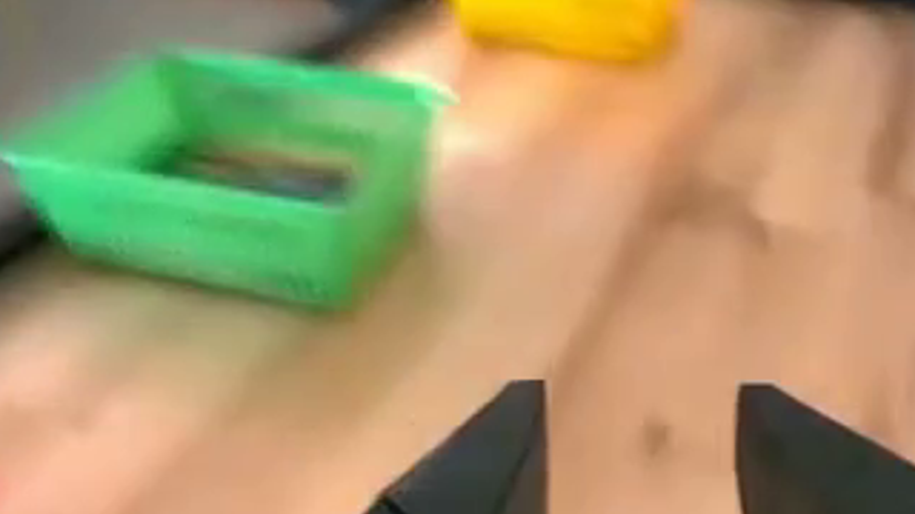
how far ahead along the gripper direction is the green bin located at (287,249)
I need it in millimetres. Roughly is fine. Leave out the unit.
235
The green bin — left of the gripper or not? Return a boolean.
True
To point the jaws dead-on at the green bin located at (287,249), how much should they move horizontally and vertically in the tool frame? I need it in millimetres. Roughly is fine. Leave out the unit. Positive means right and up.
-114, -60
